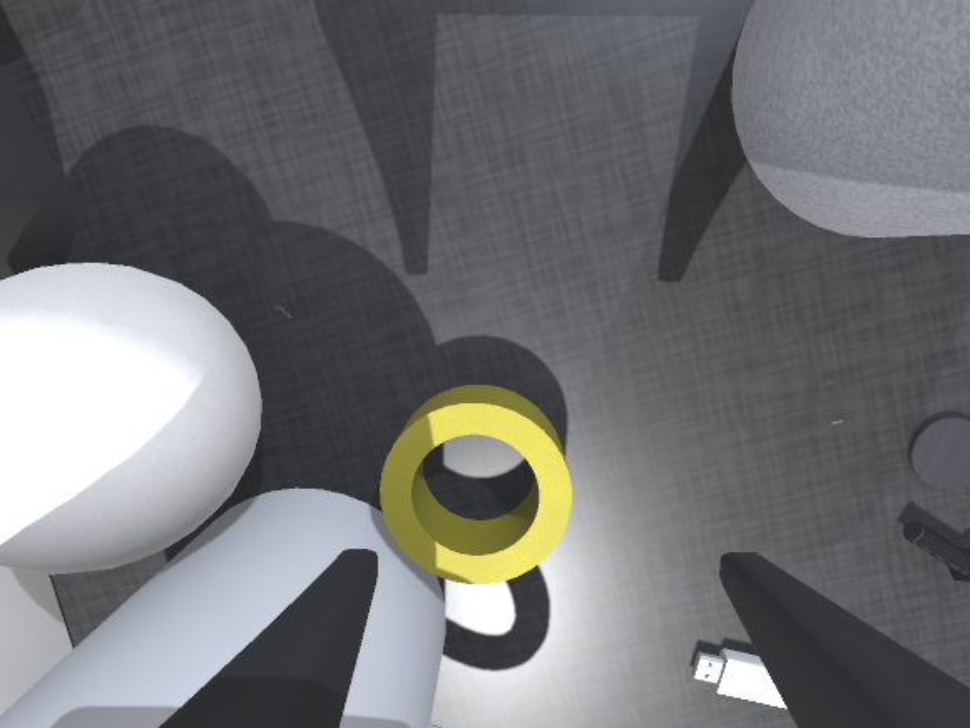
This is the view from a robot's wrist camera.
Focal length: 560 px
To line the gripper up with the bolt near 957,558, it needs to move 11.4 cm right.
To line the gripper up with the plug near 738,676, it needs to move 6.1 cm right.
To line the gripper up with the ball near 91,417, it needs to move 7.9 cm left.
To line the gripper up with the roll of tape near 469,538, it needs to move 1.5 cm left.
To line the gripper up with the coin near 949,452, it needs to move 11.2 cm right.
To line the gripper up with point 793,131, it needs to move 5.3 cm right.
